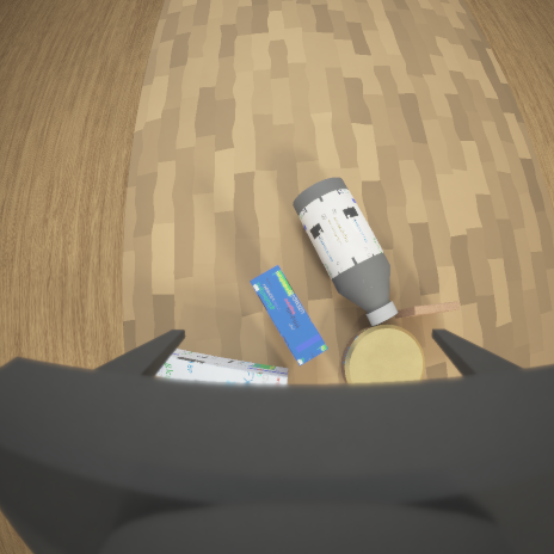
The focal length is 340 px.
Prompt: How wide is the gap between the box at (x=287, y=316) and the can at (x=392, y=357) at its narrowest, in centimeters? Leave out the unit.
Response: 2.9

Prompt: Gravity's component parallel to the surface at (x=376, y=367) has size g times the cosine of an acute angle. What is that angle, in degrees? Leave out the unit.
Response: 90

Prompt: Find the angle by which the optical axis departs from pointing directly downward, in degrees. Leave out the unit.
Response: 10

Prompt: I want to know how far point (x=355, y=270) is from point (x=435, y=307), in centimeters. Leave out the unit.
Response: 8.5

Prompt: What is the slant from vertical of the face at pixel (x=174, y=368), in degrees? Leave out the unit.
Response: 90

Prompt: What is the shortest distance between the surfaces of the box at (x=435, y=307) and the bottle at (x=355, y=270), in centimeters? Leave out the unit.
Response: 0.6

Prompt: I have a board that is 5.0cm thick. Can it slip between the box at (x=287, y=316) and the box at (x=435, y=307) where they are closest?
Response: yes

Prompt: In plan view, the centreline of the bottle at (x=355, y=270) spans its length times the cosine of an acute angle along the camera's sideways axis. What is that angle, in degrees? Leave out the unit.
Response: 64

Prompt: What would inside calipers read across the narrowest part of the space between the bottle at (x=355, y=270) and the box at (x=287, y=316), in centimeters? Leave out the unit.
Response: 4.3

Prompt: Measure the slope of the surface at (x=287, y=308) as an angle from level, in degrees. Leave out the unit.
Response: 0

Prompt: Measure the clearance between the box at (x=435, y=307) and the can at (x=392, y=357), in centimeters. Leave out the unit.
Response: 1.1

